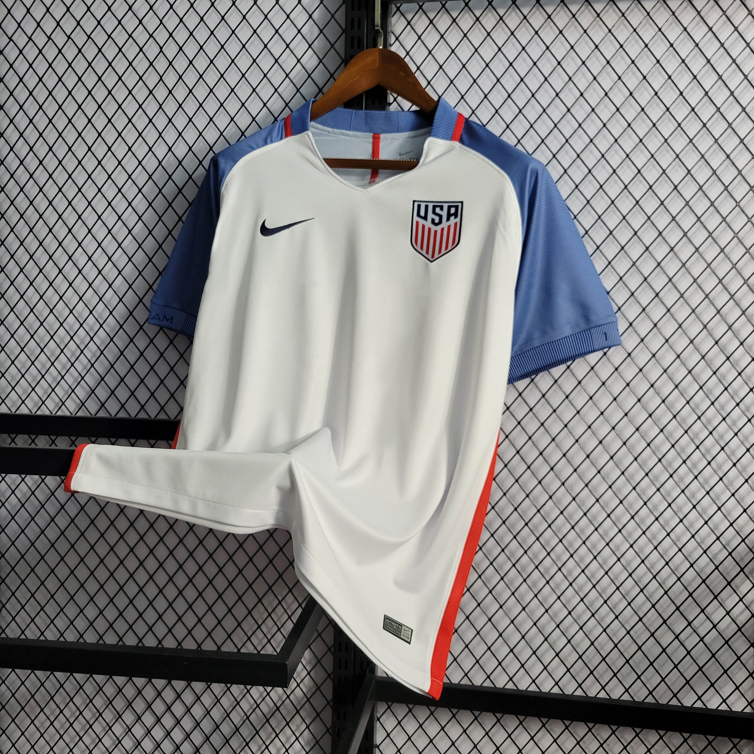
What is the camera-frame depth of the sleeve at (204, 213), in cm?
97.0
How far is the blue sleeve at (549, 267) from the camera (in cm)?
95.0
